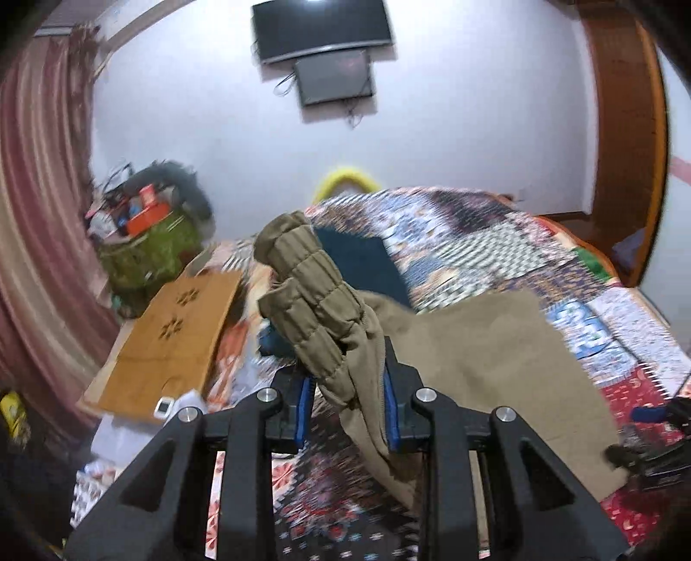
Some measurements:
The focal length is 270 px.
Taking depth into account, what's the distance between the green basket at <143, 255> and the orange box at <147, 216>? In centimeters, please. approximately 21.8 cm
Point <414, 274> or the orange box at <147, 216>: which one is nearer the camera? point <414, 274>
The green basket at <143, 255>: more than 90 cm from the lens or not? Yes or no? yes
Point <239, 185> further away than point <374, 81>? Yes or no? yes
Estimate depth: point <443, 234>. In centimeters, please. approximately 65.8 cm
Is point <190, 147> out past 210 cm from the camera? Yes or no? no
